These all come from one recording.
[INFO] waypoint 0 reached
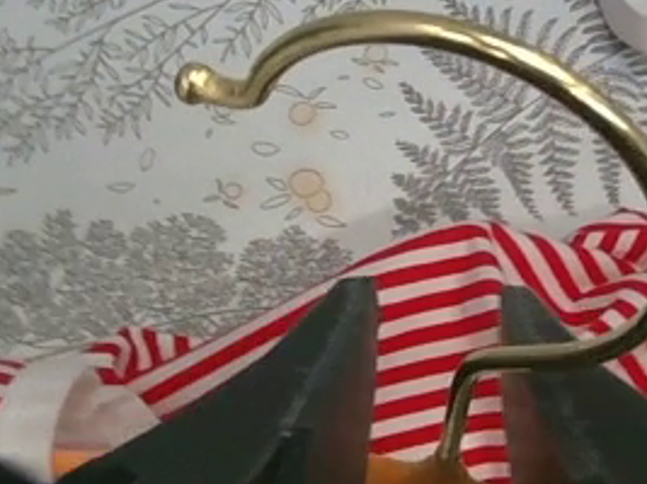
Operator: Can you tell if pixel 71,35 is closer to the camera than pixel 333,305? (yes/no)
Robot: no
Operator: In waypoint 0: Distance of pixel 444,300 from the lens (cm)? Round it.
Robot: 27 centimeters
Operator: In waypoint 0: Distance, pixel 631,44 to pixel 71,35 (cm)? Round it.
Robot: 19 centimeters
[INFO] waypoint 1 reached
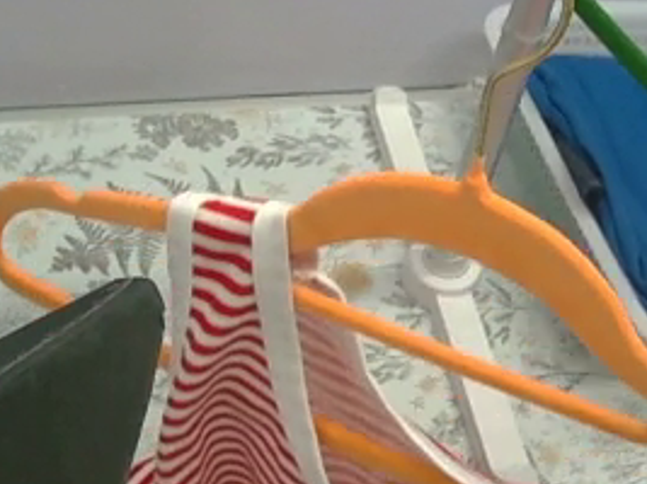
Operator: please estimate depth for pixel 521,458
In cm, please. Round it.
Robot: 62 centimeters
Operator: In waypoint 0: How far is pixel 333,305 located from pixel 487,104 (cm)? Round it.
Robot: 22 centimeters
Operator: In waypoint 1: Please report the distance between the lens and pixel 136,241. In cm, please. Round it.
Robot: 70 centimeters
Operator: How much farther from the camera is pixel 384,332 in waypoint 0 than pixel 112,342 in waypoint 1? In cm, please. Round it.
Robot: 14 centimeters
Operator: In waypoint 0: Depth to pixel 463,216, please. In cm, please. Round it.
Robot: 33 centimeters
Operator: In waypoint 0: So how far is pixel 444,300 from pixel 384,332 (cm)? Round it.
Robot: 2 centimeters
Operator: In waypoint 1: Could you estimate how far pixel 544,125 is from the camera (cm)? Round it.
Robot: 70 centimeters
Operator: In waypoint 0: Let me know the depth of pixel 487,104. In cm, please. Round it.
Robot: 33 centimeters
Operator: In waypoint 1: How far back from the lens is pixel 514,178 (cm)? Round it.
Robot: 80 centimeters
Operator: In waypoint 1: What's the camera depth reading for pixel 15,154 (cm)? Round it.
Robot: 73 centimeters
